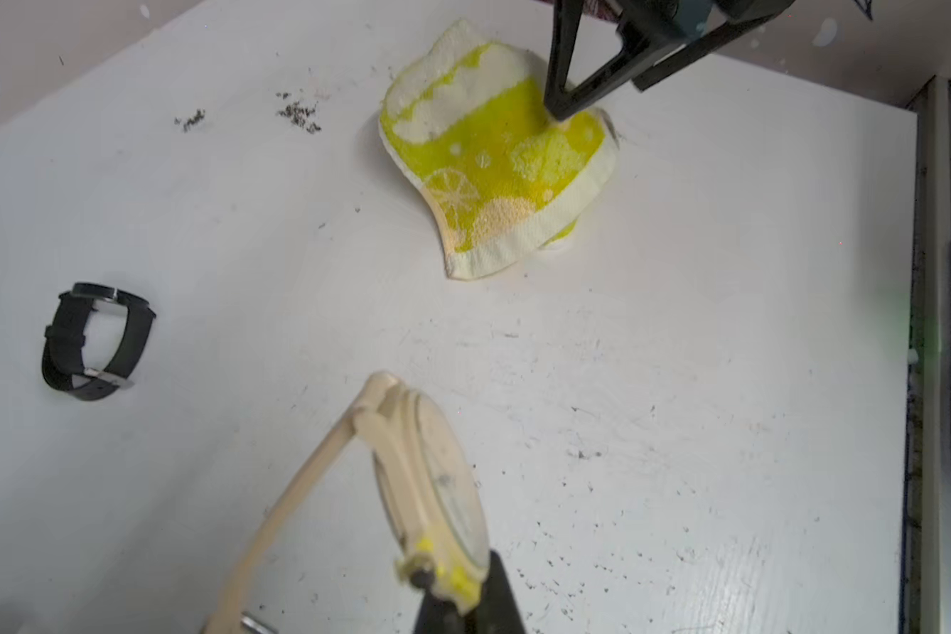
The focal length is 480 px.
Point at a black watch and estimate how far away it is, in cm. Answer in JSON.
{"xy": [62, 358], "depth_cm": 28.0}
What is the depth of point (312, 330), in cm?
31.2
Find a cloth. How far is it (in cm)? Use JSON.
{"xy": [507, 172], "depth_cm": 30.1}
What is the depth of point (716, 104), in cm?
44.1
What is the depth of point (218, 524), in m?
0.250
